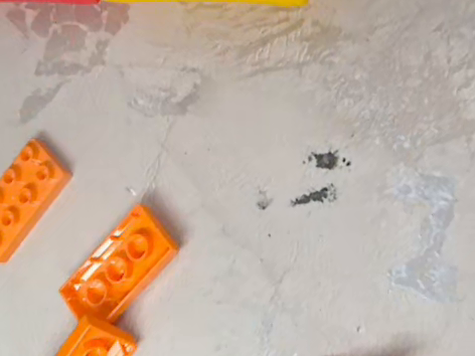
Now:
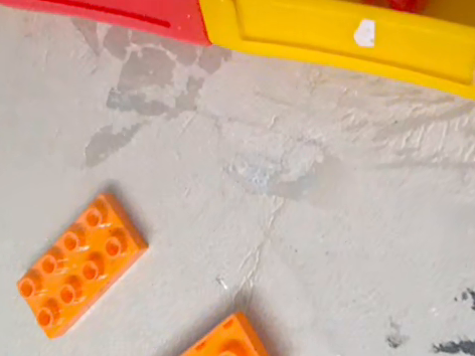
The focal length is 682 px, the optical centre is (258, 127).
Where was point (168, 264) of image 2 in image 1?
[88, 185]
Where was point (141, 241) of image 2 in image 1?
[65, 170]
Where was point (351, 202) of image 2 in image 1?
[223, 107]
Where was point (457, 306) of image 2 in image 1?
[305, 167]
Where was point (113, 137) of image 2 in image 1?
[41, 97]
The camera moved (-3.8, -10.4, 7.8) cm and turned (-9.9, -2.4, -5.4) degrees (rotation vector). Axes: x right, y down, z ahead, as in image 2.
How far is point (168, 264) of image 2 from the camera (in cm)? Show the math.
In image 1: (88, 185)
Lens distortion: small, but non-square pixels can throw off triangulation
Estimated depth ≈ 31.3 cm
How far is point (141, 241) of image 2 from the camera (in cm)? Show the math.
In image 1: (65, 170)
Lens distortion: small, but non-square pixels can throw off triangulation
Estimated depth ≈ 31.5 cm
